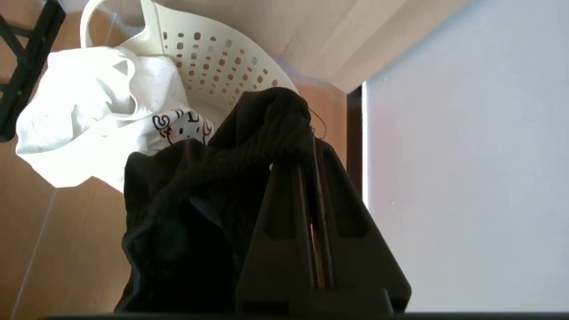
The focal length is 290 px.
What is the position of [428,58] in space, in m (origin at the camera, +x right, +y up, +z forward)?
(0.400, 0.281, 0.785)

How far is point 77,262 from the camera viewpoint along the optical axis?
0.667 m

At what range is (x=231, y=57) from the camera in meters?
0.687

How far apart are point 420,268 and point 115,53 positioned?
76.3 cm

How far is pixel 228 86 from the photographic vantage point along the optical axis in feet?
2.482

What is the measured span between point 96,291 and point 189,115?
481 millimetres

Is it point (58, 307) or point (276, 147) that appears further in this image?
point (58, 307)

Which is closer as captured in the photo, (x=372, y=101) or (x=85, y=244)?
(x=85, y=244)

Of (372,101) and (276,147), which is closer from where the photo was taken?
(276,147)

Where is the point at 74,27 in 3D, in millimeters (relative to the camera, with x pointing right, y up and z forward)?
(-587, 377, 805)

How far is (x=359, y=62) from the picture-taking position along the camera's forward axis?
3.105ft

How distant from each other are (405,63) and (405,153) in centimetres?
28.3

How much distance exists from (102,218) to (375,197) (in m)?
0.746

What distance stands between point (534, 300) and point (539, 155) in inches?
9.60

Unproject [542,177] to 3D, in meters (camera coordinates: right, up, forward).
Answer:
(0.446, -0.028, 0.491)

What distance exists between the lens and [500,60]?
59.9 cm

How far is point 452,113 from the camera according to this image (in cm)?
68.6

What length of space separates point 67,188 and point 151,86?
0.399m

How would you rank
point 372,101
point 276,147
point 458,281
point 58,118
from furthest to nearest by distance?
point 372,101 > point 458,281 > point 58,118 > point 276,147

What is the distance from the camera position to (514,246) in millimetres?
507

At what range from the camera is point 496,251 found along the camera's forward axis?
0.533 metres

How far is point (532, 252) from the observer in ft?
1.580

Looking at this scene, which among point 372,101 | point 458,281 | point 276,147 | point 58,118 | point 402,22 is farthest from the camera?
point 372,101
